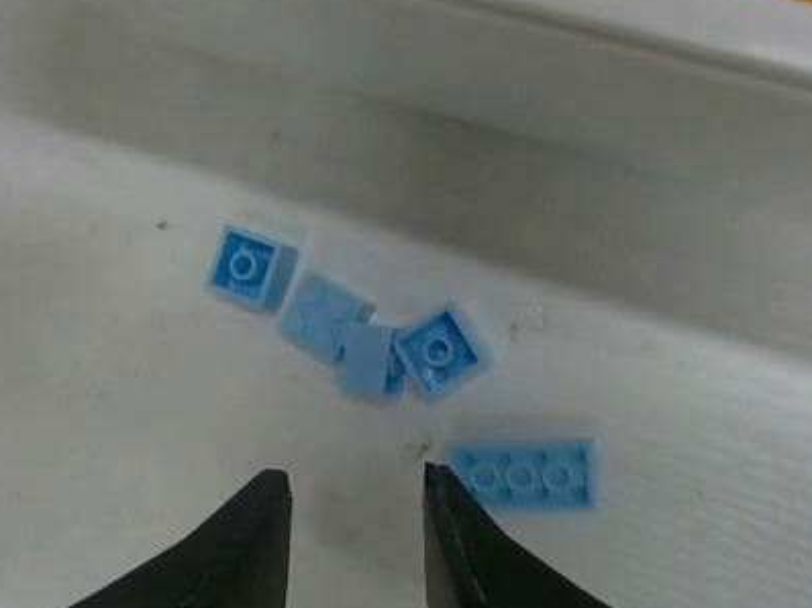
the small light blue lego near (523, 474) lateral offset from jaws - 3.6 centimeters to the right
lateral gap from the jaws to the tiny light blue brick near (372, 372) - 0.3 centimeters to the right
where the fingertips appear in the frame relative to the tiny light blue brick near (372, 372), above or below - below
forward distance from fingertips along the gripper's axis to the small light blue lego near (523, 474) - 1.7 centimeters
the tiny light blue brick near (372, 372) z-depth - 17.6 centimeters
